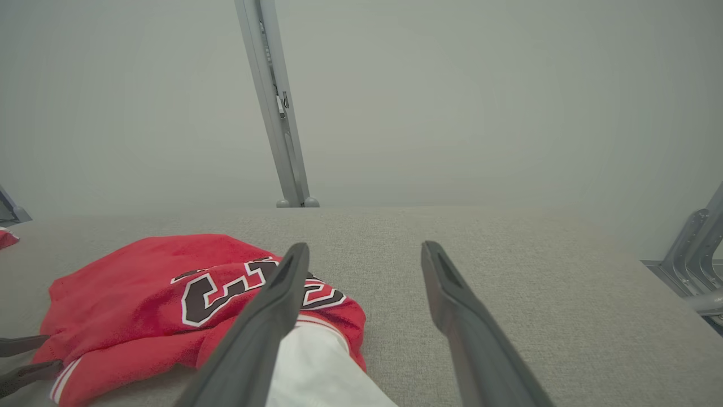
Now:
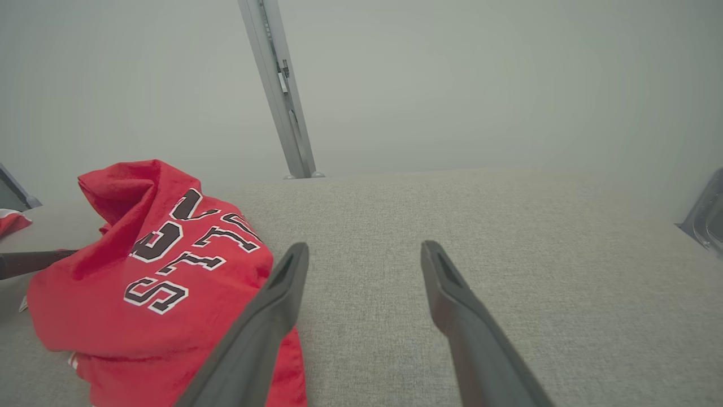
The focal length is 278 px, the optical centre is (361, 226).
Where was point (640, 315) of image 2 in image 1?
[613, 367]
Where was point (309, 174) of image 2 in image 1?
[303, 199]
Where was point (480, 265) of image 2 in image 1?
hidden
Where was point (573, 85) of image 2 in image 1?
[556, 128]
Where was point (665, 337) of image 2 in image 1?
[636, 390]
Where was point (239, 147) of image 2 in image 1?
[234, 171]
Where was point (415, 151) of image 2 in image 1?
[407, 183]
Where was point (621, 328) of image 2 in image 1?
[595, 380]
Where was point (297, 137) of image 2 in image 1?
[293, 163]
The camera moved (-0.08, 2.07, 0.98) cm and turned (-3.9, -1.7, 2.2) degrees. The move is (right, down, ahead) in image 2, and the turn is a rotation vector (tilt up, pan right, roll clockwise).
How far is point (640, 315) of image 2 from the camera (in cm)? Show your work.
In image 1: (613, 367)
Lens distortion: too large to triangulate
Estimated depth ≈ 19.0 cm
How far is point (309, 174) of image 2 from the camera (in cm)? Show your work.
In image 1: (303, 199)
Lens distortion: small
Without the rotation = (303, 199) rotated by (3.9, 1.7, -2.2) degrees = (310, 182)
Shift in y = 182 - 174 = 8 px, too small to triangulate
Estimated depth ≈ 74.8 cm
